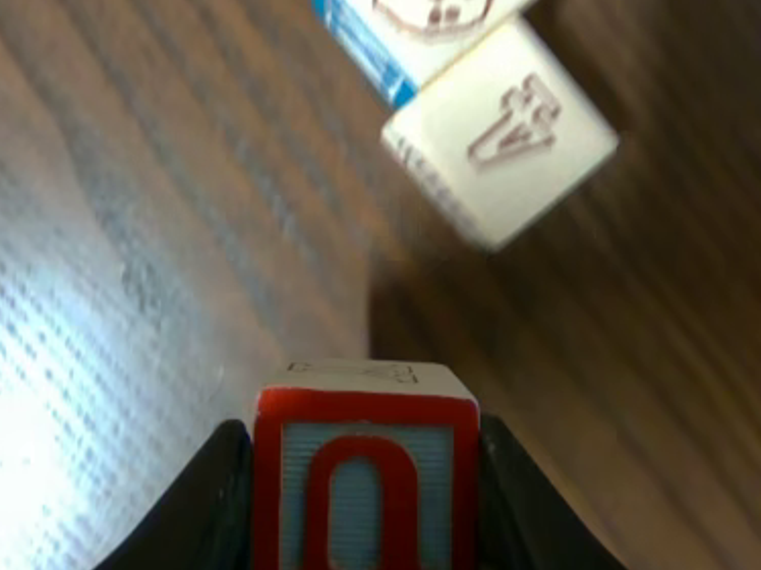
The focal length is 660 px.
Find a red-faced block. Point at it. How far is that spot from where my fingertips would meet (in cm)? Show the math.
Where the fingertips would meet: at (348, 476), depth ≈ 9.5 cm
Red-faced block: at (367, 422), depth ≈ 8.2 cm
Ahead = object depth − fingertip depth = 8.2 − 9.5 = -1.3 cm
Right of the fingertips ≈ 0.2 cm
Down from the fingertips ≈ -1.2 cm
Straight-line distance = √(ahead² + right² + down²) = √((-1.3)² + 0.2² + (-1.2)²) = 1.8 cm
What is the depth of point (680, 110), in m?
0.148
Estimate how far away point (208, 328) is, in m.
0.147
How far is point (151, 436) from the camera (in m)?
0.148
